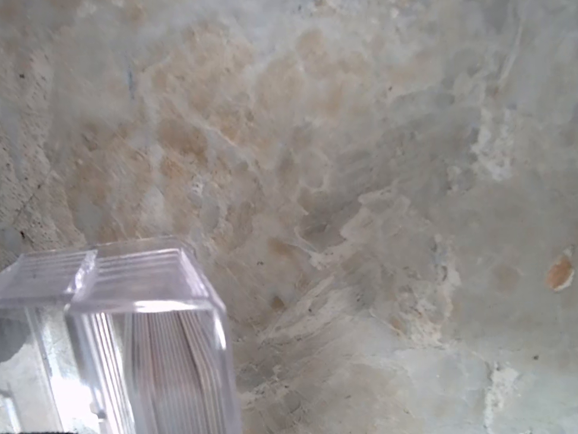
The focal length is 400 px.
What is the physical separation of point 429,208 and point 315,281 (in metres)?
0.041

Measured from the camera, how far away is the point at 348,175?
12.9 centimetres

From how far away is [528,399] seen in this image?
138 millimetres

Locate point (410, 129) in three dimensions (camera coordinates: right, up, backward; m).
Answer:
(0.034, 0.022, -0.128)

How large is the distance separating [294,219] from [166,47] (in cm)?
6.1

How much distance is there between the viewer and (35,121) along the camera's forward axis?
0.126 metres

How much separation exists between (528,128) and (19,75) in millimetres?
153

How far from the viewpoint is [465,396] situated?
0.452ft

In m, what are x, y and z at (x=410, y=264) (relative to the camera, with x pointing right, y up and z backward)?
(0.038, -0.015, -0.132)

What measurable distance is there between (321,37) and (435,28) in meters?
0.031

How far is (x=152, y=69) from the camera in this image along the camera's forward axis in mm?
125

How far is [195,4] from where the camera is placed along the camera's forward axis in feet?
0.405

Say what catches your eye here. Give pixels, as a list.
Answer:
- credit cards (188, 428)

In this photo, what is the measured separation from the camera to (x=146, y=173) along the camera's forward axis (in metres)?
0.129

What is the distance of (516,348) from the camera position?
136mm
